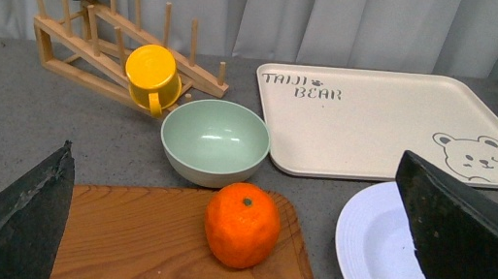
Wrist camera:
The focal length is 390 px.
Q1. distance left right from fingers to the plate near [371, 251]? Roughly is fine.
A1. right: 7 in

Q2. If you want to line up with the orange, is it a left or a right move?
A2. right

Q3. by how far is the orange above or below the gripper axis in the wrist cam image
Roughly is fine.
A3. down: 8 in

Q4. Please tell me if, in the camera image, the end effector must shift up or down to be aimed at the plate.
A4. down

